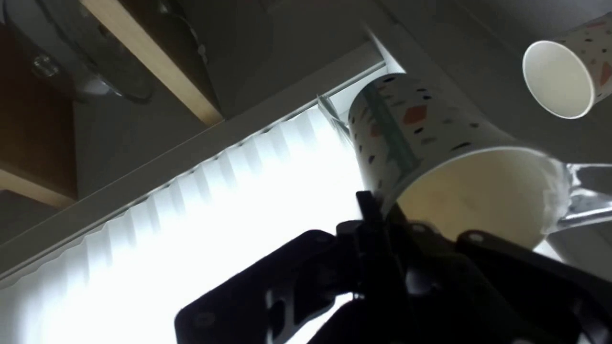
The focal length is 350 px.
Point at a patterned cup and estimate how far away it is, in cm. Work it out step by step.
Pixel: (568, 60)
Edge pixels: (563, 34), (592, 106)
Size in the image = √((592 - 563)² + (106 - 34)²) = 78 px
Physical size ≈ 7.3 cm
Distance from the camera = focal length × physical size / size in the image = 350 × 7.3 / 78 = 32.8 cm
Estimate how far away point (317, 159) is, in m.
0.63
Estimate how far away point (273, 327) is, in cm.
9.3
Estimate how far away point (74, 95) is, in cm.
81.2
